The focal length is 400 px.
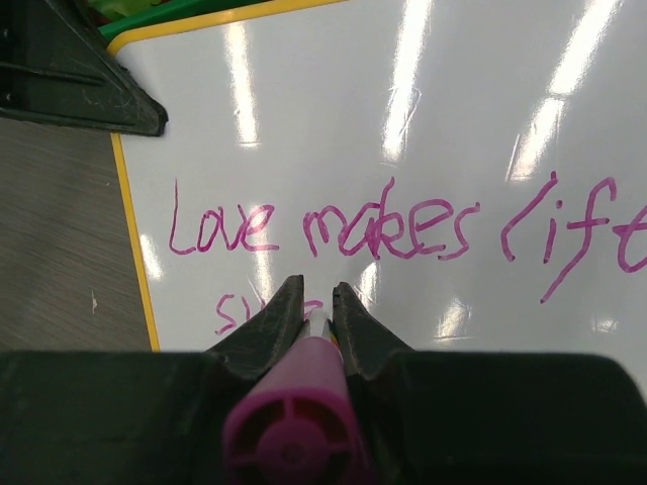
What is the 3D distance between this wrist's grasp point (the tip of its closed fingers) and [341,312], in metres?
0.04

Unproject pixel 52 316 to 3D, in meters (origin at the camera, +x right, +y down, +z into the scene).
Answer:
(-0.280, 0.077, 0.402)

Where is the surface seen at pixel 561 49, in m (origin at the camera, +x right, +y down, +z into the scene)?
(0.093, -0.076, 0.154)

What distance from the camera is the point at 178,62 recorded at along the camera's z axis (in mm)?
205

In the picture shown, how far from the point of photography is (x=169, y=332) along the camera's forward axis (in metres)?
0.26

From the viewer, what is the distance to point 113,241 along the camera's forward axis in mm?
398

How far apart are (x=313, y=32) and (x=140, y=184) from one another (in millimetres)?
133

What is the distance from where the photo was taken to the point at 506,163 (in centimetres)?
17.1

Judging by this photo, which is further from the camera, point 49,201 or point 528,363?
point 49,201

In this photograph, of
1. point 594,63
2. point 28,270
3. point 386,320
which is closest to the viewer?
point 594,63

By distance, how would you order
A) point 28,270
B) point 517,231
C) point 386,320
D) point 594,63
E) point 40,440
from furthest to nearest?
1. point 28,270
2. point 386,320
3. point 517,231
4. point 594,63
5. point 40,440

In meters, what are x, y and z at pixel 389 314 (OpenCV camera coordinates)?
(0.034, 0.038, 0.206)

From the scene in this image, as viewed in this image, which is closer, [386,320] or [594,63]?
[594,63]

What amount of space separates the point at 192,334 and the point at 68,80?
0.524ft

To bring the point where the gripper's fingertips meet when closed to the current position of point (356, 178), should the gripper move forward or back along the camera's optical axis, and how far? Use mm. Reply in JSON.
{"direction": "forward", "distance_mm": 45}

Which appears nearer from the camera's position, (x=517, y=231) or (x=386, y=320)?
(x=517, y=231)

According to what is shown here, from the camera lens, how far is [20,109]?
0.20m

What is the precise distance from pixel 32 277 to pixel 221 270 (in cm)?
32.1

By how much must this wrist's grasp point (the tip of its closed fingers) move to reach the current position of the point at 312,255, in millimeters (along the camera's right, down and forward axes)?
(-4, -11, 63)

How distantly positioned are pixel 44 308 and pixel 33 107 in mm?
282

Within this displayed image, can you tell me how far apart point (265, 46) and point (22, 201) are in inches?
16.72

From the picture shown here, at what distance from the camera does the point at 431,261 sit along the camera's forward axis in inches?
7.59

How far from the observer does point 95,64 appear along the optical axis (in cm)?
20.5

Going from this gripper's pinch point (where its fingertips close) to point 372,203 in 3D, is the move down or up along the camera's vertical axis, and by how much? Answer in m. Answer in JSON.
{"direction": "up", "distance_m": 0.037}

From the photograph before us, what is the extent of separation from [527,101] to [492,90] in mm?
15

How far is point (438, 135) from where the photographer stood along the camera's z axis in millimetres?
177

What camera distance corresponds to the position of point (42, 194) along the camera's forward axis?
45.0 centimetres
